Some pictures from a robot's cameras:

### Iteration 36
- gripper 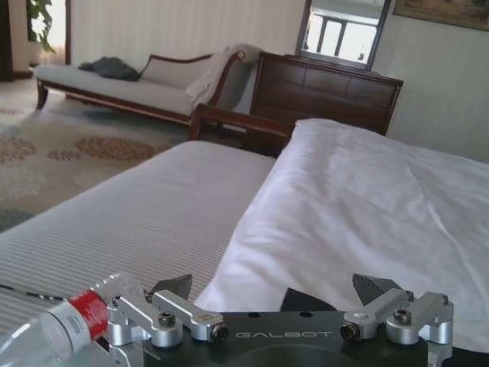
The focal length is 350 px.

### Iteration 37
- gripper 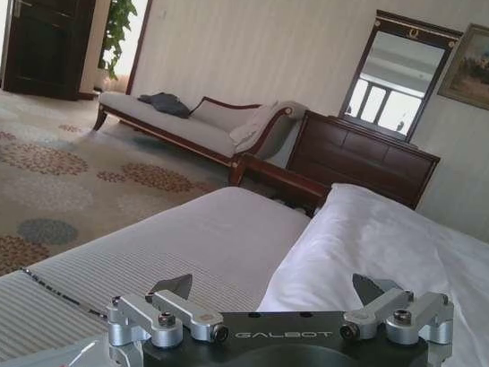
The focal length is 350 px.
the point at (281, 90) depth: 353 cm.
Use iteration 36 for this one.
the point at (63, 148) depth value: 243 cm.
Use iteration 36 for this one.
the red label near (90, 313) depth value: 43 cm.
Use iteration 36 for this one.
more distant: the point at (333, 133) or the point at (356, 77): The point at (356, 77).
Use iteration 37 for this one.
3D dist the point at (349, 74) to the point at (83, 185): 249 cm.
